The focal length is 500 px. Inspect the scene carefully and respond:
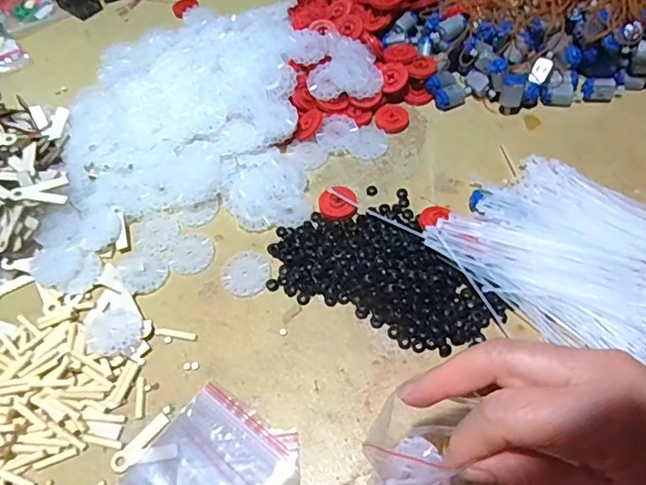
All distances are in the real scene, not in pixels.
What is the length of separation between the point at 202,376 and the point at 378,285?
0.146 meters

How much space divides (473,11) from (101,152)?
381 millimetres

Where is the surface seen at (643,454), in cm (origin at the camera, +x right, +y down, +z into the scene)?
(11.8, 7.8, 18.2)

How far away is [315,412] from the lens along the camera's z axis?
1.128 feet

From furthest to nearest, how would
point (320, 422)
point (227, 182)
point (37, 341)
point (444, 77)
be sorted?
point (444, 77)
point (227, 182)
point (37, 341)
point (320, 422)

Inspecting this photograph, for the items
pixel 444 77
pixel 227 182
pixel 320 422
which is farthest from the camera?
pixel 444 77

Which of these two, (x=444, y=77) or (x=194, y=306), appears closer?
(x=194, y=306)

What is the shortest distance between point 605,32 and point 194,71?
1.238ft

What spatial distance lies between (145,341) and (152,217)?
11.6cm

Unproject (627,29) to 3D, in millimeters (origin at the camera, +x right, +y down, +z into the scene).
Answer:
(276, -193, 447)

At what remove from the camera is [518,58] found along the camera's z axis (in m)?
0.480

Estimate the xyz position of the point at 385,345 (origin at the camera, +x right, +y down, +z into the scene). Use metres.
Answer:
(0.046, 0.076, 0.365)

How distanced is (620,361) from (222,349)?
266 millimetres

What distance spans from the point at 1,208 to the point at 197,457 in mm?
269

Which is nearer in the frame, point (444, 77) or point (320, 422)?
point (320, 422)

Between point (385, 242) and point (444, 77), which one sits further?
point (444, 77)

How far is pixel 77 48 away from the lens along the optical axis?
59.7 centimetres

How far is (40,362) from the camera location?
37.4 centimetres

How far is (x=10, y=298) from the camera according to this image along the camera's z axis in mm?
417

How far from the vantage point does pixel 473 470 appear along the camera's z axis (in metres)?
0.220

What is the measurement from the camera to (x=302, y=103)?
0.485 metres

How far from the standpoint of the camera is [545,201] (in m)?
0.400

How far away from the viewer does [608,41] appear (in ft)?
1.469
